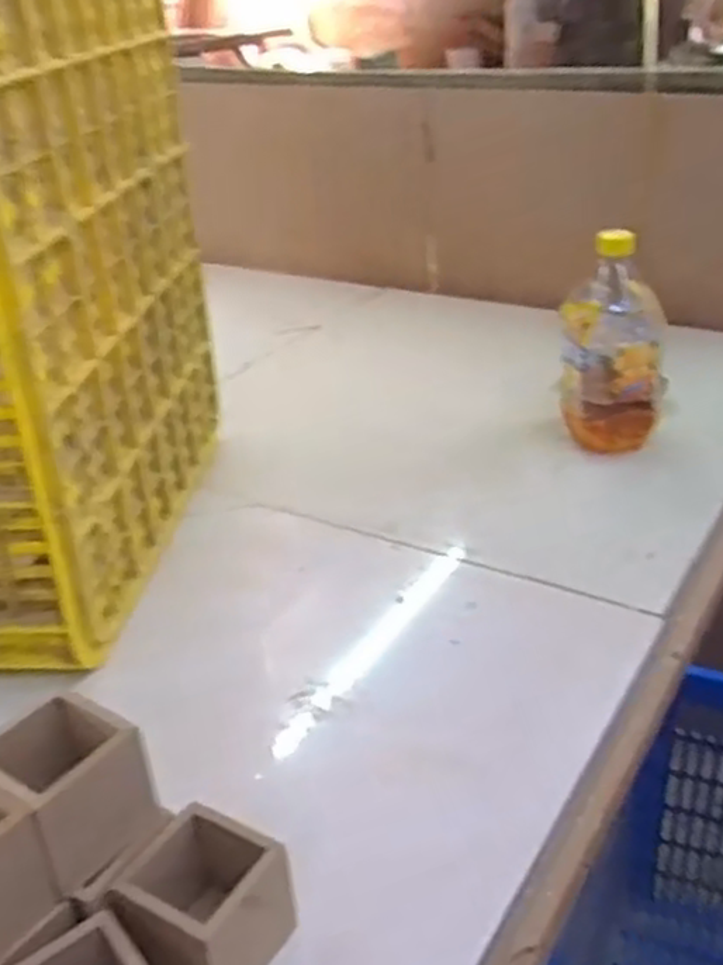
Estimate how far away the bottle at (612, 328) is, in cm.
91.0
